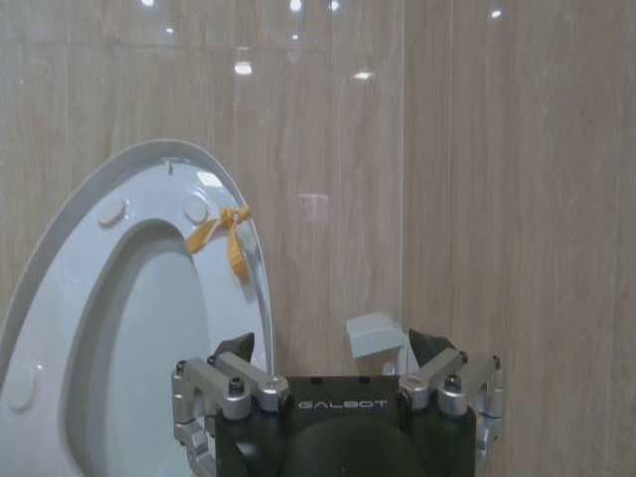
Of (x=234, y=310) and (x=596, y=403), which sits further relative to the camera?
(x=234, y=310)

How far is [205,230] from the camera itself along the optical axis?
0.485 m

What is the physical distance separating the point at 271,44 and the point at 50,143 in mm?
553

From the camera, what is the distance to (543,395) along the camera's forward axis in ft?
1.130

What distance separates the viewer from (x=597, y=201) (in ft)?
0.942

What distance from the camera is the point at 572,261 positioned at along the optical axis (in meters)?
0.312

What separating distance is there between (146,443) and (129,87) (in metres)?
0.610

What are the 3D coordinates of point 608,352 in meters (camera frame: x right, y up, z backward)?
(0.246, -0.069, -0.273)

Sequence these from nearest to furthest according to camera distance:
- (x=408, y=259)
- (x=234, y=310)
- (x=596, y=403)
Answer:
(x=596, y=403), (x=234, y=310), (x=408, y=259)

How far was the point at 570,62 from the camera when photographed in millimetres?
318

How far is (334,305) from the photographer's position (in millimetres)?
766

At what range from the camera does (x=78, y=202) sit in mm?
521

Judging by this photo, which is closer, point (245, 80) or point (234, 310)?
point (234, 310)

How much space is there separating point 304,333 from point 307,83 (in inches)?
17.60

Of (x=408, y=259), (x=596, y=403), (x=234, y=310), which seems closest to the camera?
(x=596, y=403)

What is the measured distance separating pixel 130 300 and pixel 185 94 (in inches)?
16.45

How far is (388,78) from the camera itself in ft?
2.572

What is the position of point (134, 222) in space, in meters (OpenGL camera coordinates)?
(-0.291, 0.027, -0.502)

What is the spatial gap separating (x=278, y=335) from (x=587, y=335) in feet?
1.960

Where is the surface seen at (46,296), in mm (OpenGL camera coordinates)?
(-406, -57, -474)

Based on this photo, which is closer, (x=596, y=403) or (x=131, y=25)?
(x=596, y=403)

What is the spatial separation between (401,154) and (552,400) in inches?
20.76

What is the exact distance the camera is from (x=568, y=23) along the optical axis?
1.053ft
